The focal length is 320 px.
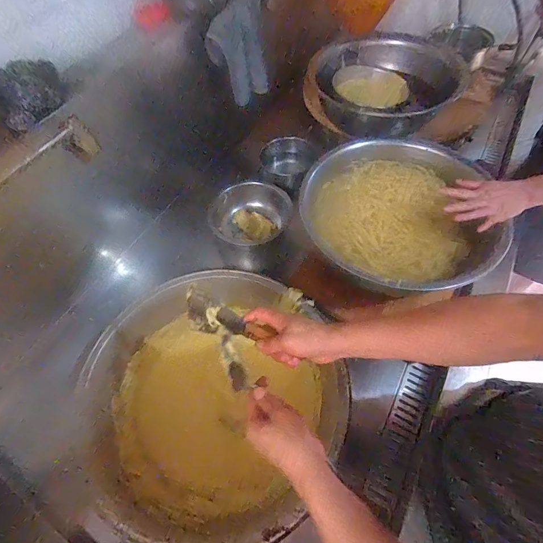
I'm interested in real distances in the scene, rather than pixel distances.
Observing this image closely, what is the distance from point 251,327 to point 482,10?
1.275 meters

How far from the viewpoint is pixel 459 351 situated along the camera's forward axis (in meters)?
0.404

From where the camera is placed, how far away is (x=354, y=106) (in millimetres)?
902

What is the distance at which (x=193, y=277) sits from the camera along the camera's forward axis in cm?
75.3

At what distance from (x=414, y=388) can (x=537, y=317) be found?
32.8cm

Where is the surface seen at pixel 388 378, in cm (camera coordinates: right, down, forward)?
(23.5, 21.5, 66.1)

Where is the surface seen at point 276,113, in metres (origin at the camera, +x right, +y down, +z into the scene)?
(0.012, -0.477, 0.979)

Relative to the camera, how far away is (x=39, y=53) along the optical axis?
2.099 ft

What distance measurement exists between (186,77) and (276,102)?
0.280 m

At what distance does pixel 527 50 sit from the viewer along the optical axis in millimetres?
1105

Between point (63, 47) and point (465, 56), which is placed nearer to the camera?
point (63, 47)

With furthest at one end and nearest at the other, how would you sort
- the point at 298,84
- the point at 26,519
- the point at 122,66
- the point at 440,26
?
the point at 440,26 → the point at 298,84 → the point at 122,66 → the point at 26,519

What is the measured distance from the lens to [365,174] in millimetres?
802

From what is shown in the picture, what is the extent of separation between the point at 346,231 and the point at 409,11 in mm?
886

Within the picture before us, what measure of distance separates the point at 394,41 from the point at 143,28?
71.5 centimetres

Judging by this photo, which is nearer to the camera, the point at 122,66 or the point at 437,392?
the point at 437,392

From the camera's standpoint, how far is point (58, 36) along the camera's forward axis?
643 millimetres

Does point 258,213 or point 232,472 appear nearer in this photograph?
point 232,472

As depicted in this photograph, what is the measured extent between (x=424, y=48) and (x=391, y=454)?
1.073 metres

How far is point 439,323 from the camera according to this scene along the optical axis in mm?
408

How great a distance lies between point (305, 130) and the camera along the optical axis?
1.024 meters

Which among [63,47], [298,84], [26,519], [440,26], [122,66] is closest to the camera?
[26,519]

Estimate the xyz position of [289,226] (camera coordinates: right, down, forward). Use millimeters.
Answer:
(46, -116, 834)
